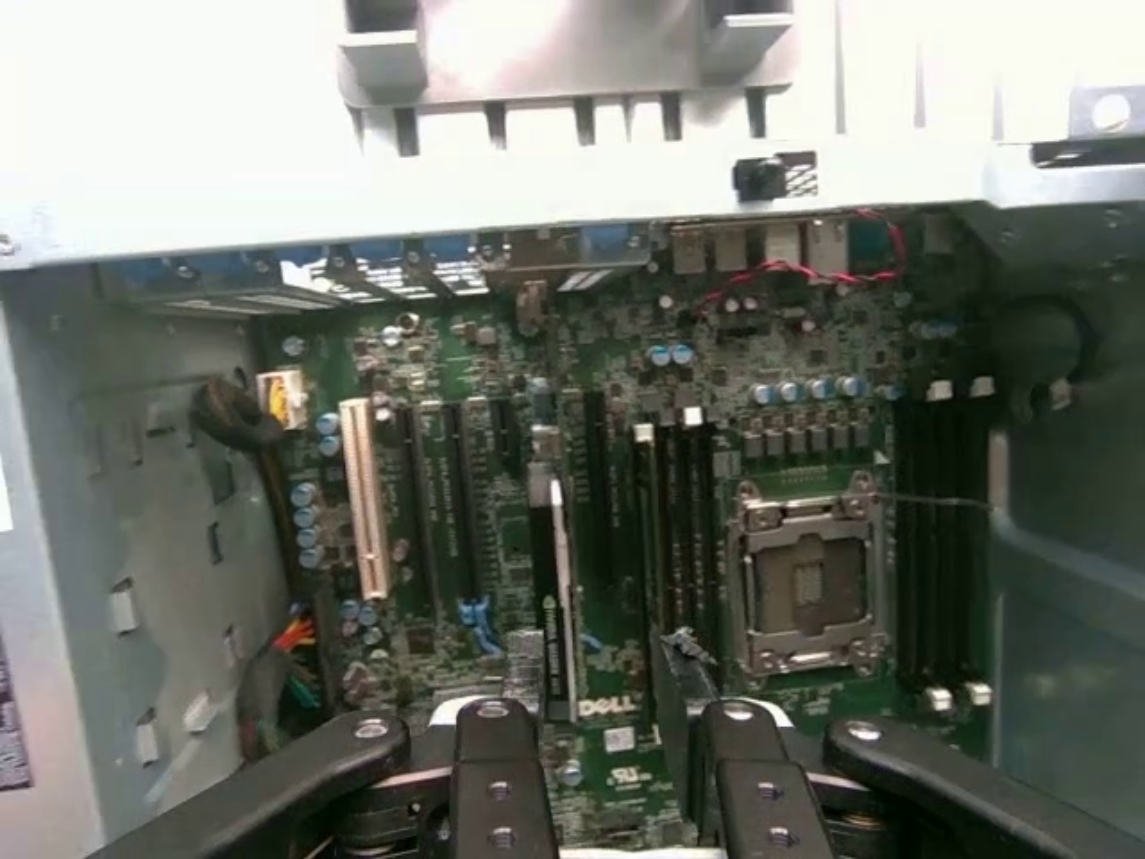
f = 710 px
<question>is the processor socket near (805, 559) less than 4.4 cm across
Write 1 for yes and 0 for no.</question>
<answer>0</answer>
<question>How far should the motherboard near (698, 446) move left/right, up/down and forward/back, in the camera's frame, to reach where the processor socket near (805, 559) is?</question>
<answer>right: 5.3 cm, down: 5.3 cm, forward: 1.4 cm</answer>
